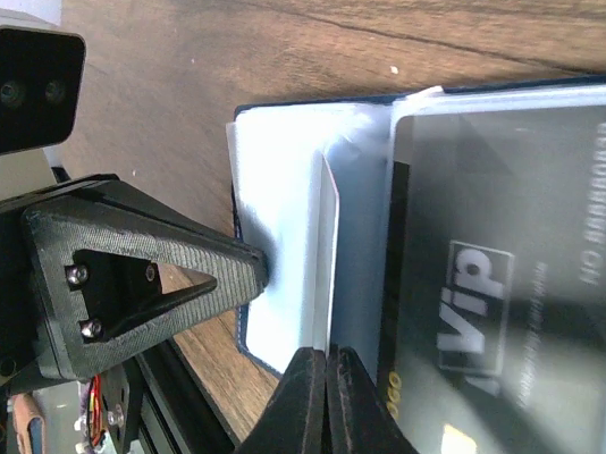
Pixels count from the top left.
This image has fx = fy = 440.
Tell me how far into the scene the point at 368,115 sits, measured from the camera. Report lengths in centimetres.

11.9 cm

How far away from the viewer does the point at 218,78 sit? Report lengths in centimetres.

20.5 cm

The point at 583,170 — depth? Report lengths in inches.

2.9 in

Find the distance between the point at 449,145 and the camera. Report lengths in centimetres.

9.5 cm

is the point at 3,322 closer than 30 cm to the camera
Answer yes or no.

Yes

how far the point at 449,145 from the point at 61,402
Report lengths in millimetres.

570 mm

